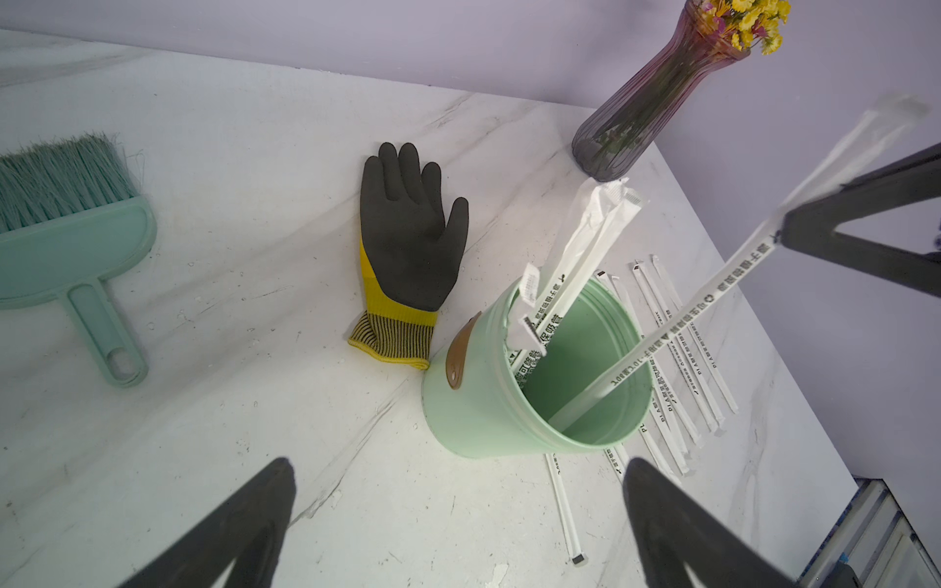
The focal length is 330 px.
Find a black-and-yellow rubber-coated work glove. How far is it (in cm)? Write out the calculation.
Pixel: (409, 248)
Edges: (402, 363), (418, 158)
Size in pixels = √((418 − 402)² + (363 − 158)²) = 206 px
Physical size ≈ 22.2 cm
Distance = focal length × physical size ÷ size in pixels = 330 × 22.2 ÷ 206 = 35.6 cm
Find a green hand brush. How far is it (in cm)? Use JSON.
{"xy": [76, 217], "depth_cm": 24.5}
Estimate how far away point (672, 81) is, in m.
0.425
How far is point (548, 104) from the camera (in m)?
0.581
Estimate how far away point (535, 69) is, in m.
0.541
